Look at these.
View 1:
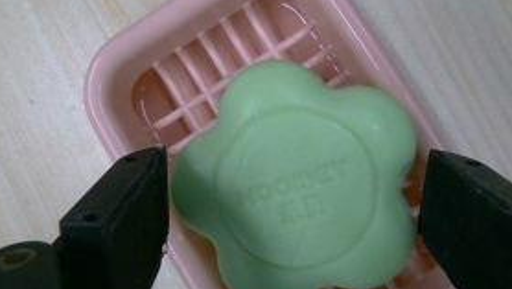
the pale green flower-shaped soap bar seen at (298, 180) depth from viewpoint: 0.10 metres
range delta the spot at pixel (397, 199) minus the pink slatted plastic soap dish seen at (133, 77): -0.03 metres
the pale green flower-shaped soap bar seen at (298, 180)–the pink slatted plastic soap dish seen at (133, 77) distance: 0.06 metres
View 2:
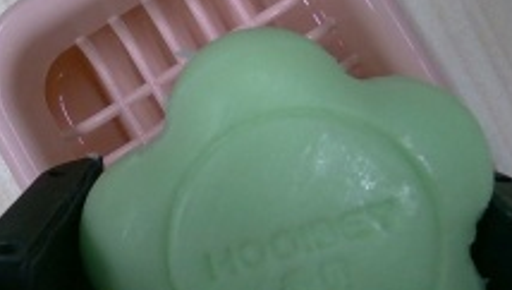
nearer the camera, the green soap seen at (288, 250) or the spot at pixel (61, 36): the green soap seen at (288, 250)
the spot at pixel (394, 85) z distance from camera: 0.08 metres
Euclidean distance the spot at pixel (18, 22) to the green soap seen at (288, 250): 0.07 metres
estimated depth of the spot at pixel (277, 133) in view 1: 0.10 metres
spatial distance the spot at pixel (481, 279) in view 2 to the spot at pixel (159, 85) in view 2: 0.08 metres
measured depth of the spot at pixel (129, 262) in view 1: 0.07 metres
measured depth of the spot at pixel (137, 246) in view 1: 0.08 metres
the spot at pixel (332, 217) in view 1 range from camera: 0.10 metres
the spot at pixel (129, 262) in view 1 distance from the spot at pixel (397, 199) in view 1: 0.06 metres
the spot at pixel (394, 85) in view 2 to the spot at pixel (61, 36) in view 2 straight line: 0.07 metres
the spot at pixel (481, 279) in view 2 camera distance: 0.08 metres
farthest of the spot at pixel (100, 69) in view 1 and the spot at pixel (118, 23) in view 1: the spot at pixel (118, 23) in view 1
